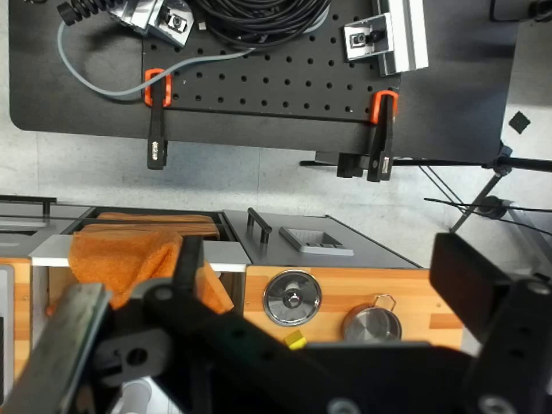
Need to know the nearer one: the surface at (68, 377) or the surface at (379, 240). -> surface at (68, 377)
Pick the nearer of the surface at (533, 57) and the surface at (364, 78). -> surface at (364, 78)
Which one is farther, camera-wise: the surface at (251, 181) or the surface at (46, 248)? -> surface at (251, 181)
